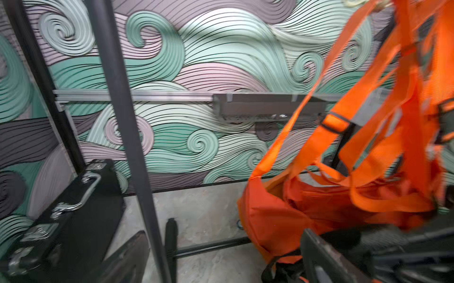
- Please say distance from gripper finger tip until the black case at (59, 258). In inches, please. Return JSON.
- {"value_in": 15.5}
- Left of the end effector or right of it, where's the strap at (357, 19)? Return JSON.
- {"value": "right"}
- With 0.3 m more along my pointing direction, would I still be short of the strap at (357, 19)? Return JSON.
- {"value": false}
